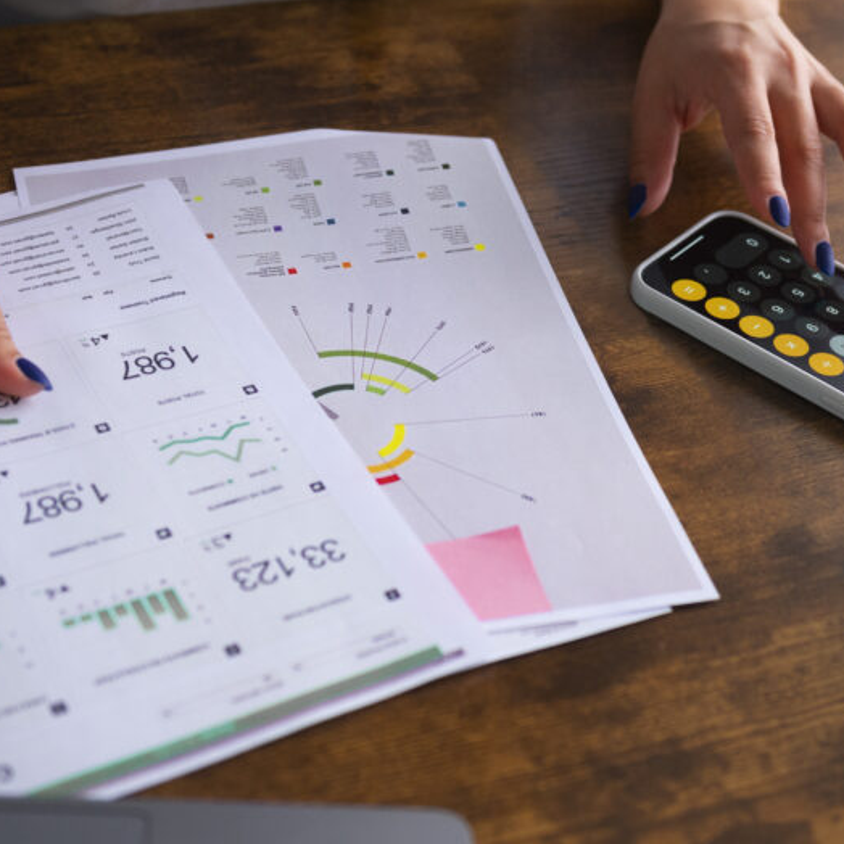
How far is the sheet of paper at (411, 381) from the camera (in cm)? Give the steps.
Opposite edges: (17, 171), (713, 595)
Physical size ≈ 38.0 cm
Apparent size = √((713 - 17)² + (595 - 171)²) = 815 px
Focal length ≈ 1200 px
Distance from the camera = focal length · physical size / apparent size = 1200 · 38.0 / 815 = 56.0 cm
